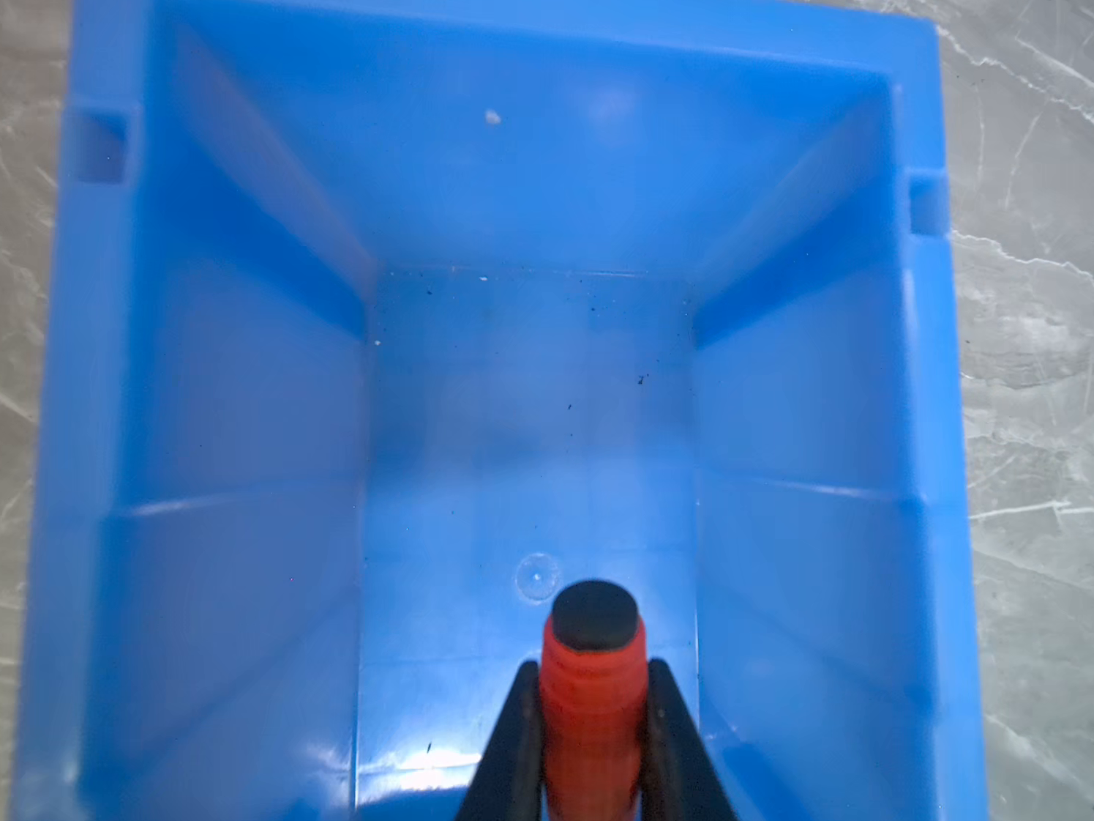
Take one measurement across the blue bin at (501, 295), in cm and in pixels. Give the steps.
True span: about 15.6 cm
Edge pixels: (44, 415), (959, 415)
Apparent span = 959 - 44 = 915 px
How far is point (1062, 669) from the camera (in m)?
0.219
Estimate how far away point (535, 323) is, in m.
0.194
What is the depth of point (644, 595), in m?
0.192
